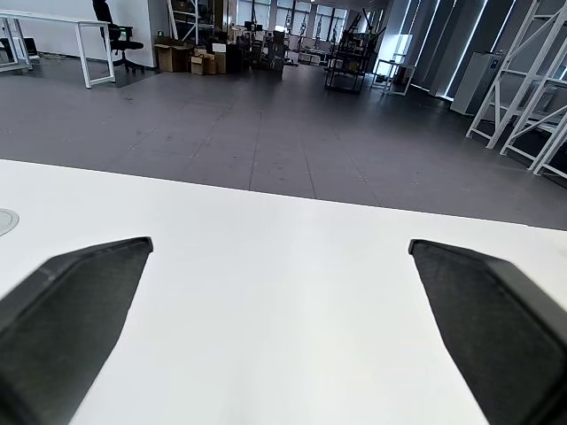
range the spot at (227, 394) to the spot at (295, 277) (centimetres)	13.0
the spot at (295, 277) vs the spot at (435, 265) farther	spot at (295, 277)
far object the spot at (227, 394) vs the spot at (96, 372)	spot at (227, 394)
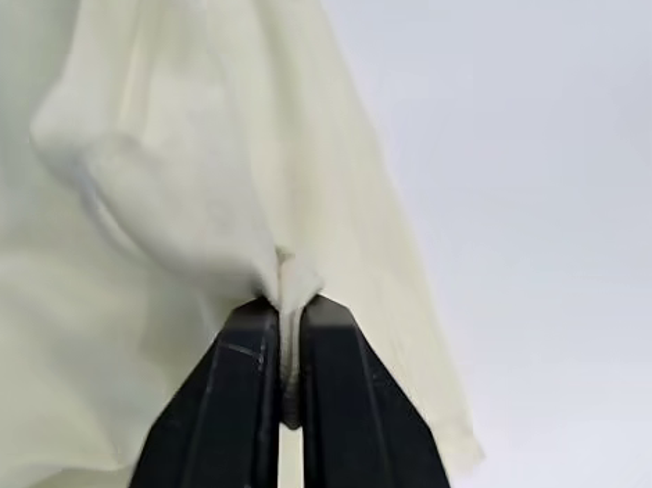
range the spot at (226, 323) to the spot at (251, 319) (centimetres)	0.5
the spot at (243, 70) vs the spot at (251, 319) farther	spot at (243, 70)
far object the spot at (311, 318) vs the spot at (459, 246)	spot at (459, 246)
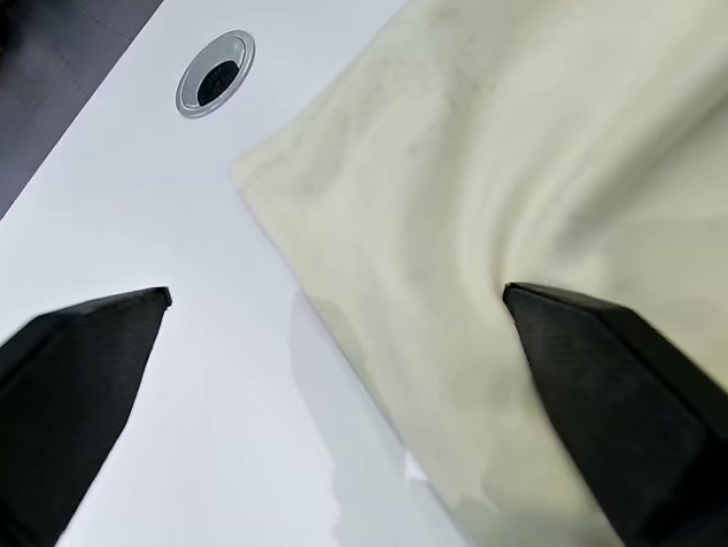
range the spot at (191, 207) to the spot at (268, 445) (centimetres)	14.3
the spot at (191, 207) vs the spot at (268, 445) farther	spot at (191, 207)
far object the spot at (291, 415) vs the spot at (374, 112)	spot at (374, 112)
